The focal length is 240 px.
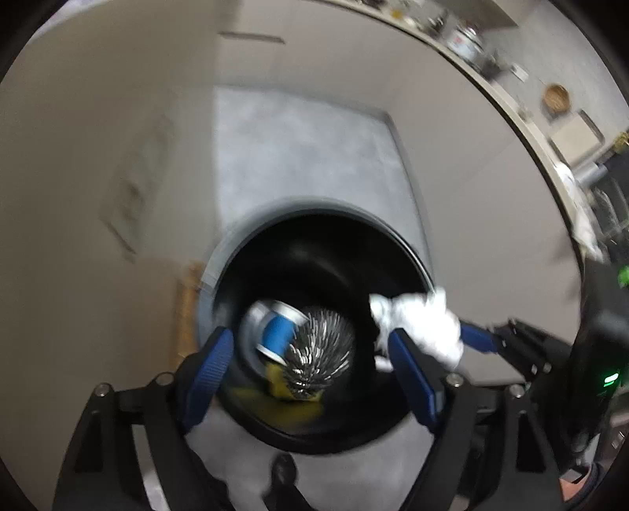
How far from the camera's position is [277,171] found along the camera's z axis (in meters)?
1.082

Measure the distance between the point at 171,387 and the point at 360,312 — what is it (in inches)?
12.10

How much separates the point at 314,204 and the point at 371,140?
1.435 metres

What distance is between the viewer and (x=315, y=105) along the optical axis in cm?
136.3

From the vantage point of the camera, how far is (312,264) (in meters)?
0.333

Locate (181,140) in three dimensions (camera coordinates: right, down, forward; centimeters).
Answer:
(-18.8, -19.0, 28.7)

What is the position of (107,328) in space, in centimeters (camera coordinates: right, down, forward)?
(-16.7, 5.1, 14.5)

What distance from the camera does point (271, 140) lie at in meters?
1.142

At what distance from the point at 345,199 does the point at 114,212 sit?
1.075 m

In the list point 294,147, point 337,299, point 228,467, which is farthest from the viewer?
point 294,147

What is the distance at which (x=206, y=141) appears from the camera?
0.449 meters

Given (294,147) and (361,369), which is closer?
(361,369)

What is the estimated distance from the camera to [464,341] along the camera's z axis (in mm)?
156

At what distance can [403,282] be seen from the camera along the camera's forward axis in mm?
265

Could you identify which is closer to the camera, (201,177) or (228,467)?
(201,177)

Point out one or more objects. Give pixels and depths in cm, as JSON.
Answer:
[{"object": "wad", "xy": [421, 326], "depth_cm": 15.1}, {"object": "blue can", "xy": [275, 334], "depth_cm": 37.3}, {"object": "round black bin", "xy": [236, 252], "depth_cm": 20.1}]

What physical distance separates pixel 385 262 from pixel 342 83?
1.561 meters

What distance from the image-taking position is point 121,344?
170 millimetres
